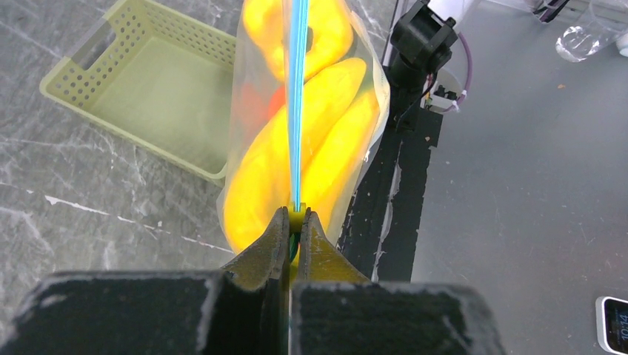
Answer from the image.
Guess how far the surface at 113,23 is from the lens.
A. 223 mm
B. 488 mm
B

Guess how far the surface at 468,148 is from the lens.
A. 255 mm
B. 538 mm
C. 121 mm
B

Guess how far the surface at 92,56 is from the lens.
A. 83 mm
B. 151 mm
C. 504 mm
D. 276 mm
C

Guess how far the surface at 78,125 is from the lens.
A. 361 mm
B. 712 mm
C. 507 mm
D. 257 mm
C

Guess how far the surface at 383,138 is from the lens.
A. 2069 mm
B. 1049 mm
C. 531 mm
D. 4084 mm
C

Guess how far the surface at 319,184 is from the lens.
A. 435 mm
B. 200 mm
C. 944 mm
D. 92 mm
B

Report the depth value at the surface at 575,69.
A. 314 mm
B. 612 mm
B

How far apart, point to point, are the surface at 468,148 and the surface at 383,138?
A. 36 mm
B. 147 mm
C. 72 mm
B

